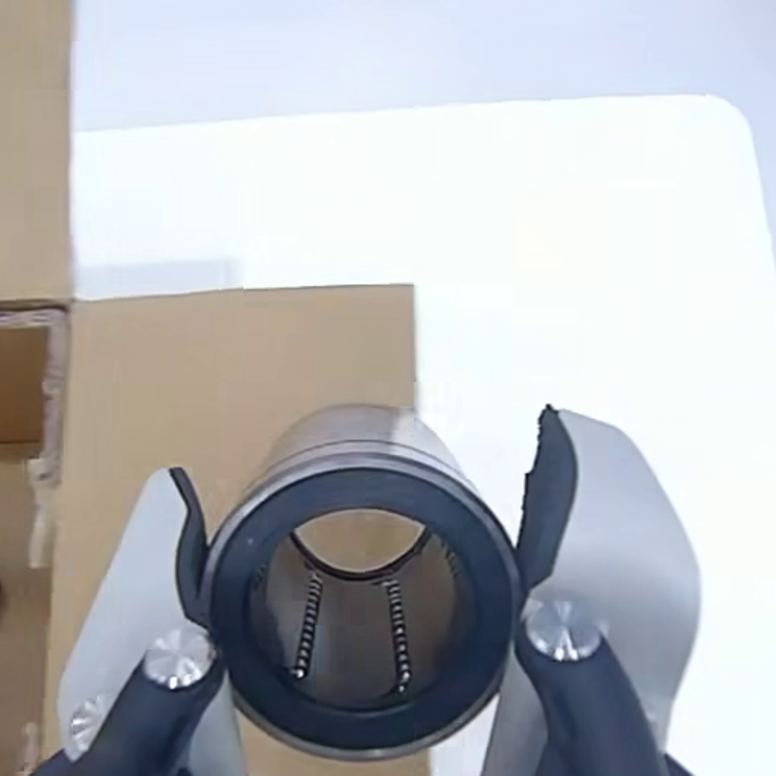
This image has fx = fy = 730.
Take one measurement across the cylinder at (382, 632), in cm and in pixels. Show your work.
Physical size ≈ 4.8 cm
Edge pixels: (265, 467), (451, 730)
Apparent size = sqrt((451 - 265)^2 + (730 - 467)^2) = 322 px
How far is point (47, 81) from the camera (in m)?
0.248
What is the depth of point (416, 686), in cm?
11.0
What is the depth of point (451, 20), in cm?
121.2
